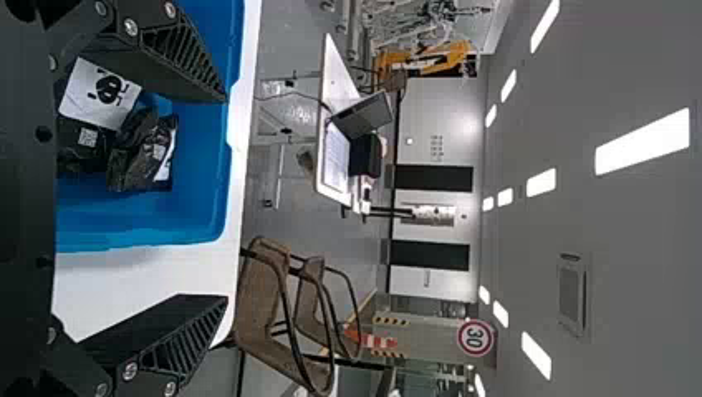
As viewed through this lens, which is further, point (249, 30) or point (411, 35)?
point (411, 35)

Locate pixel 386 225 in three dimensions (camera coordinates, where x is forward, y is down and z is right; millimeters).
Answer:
(9071, 730, 753)

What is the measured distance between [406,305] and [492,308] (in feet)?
7.170

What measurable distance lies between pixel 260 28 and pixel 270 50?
0.173 metres

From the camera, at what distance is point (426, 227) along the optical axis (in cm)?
894.0

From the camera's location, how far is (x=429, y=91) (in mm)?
8227

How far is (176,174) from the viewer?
0.439 m

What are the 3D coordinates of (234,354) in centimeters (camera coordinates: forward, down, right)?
(213.7, 94.6, -73.1)

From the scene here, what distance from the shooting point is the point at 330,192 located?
1406 millimetres

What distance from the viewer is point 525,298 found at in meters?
5.596

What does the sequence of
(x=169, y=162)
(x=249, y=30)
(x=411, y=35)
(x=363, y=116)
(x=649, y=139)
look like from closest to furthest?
1. (x=169, y=162)
2. (x=249, y=30)
3. (x=363, y=116)
4. (x=649, y=139)
5. (x=411, y=35)

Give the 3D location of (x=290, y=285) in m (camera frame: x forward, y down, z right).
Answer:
(2.948, 0.727, -0.542)

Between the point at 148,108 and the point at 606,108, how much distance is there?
4102mm

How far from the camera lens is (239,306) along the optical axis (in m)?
1.343

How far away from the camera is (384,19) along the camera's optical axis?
520.8cm

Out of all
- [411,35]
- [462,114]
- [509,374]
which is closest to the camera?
[411,35]

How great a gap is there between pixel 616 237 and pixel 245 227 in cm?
312.5

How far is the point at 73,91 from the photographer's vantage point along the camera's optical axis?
324mm

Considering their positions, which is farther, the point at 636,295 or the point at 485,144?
the point at 485,144

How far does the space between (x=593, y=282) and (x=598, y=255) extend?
0.270m

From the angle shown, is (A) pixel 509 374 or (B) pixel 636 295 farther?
(A) pixel 509 374

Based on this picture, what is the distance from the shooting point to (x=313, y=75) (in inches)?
55.76

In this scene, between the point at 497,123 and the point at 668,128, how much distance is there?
17.990 feet
